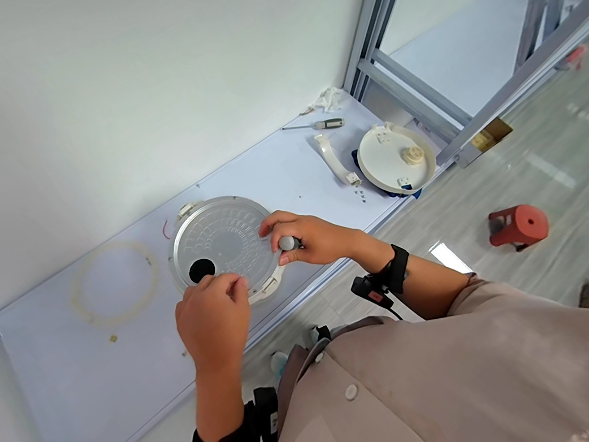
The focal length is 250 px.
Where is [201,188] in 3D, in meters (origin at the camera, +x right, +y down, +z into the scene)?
(-0.258, -0.091, 0.698)

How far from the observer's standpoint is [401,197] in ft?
2.258

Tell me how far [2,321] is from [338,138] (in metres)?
0.932

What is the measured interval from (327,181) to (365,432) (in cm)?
58.4

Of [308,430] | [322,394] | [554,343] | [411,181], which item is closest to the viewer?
[554,343]

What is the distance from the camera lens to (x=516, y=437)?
165 millimetres

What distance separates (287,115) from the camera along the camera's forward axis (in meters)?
0.807

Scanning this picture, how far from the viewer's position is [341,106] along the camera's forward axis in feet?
2.606

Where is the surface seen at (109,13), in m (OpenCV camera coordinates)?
(-0.446, -0.499, 0.603)

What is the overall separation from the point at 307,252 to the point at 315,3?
0.624 meters

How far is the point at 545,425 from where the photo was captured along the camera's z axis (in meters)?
0.169

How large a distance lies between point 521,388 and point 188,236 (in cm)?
44.3

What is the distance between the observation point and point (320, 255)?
15.87 inches

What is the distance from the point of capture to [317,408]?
279 millimetres

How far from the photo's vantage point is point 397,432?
0.654 ft

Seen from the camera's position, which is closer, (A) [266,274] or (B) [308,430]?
(B) [308,430]

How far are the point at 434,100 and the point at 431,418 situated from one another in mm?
770

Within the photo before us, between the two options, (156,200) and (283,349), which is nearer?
(156,200)

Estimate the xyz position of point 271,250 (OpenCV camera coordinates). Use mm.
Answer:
(-39, 51, 425)

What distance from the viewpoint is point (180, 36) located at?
672 millimetres

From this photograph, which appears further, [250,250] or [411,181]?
[411,181]

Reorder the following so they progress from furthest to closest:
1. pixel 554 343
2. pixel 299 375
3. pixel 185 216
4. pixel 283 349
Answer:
1. pixel 283 349
2. pixel 185 216
3. pixel 299 375
4. pixel 554 343

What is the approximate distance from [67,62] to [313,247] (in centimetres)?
74.0
